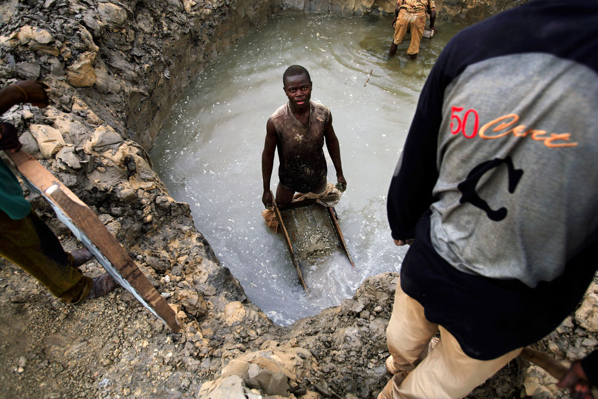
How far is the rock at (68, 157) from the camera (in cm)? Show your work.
Edge pixels: (58, 151), (80, 167)
Actual size ≈ 21.3 cm
Size in the image = √((80 − 58)² + (167 − 151)²) = 27 px
Focal length ≈ 360 px
Depth = focal length × actual size / size in the image = 360 × 21.3 / 27 = 284.0 cm
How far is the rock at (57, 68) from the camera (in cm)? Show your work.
Edge pixels: (55, 57), (58, 79)
Actual size ≈ 21.7 cm
Size in the image = √((58 − 55)² + (79 − 57)²) = 22 px
Depth = focal length × actual size / size in the image = 360 × 21.7 / 22 = 355.1 cm
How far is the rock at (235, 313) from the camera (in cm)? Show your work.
Edge pixels: (231, 301), (231, 325)
Actual size ≈ 17.6 cm
Size in the image = 325 − 301 = 24 px
Depth = focal length × actual size / size in the image = 360 × 17.6 / 24 = 264.0 cm
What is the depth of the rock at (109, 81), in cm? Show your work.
Edge pixels: (95, 84), (121, 84)
Actual size ≈ 28.5 cm
Size in the image = 121 − 95 = 26 px
Depth = focal length × actual size / size in the image = 360 × 28.5 / 26 = 394.6 cm
